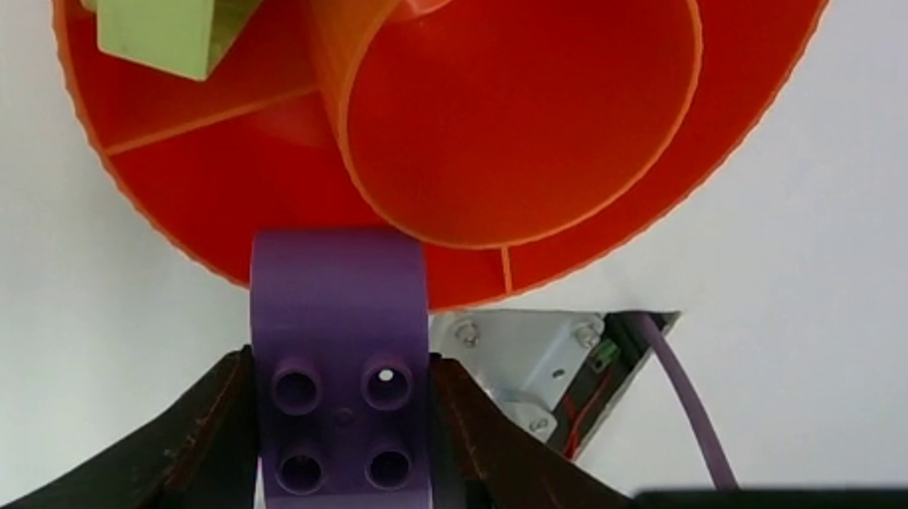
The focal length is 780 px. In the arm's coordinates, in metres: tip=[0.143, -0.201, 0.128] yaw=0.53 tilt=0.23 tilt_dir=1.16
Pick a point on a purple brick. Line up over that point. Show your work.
Purple brick: pixel (340, 317)
Going straight down, the gripper lands at: (345, 370)
Error right in the image: about 0.000 m
Error up in the image: about 0.017 m
Image right, in the arm's axes = (cos(yaw), sin(yaw)) = (cos(0.53), sin(0.53)) = (0.863, 0.506)
Image up, in the arm's axes = (-sin(yaw), cos(yaw)) = (-0.506, 0.863)
Move = error right * image right + error up * image up = 0.000 * (0.863, 0.506) + 0.017 * (-0.506, 0.863) = (-0.009, 0.015) m
New position = tip + move = (0.143, -0.201) + (-0.009, 0.015) = (0.134, -0.186) m
Distance to move = sqrt((-0.009)^2 + 0.015^2) = 0.017 m
Lined up to begin with (within 0.02 m)? 0.017 < 0.02, so yes
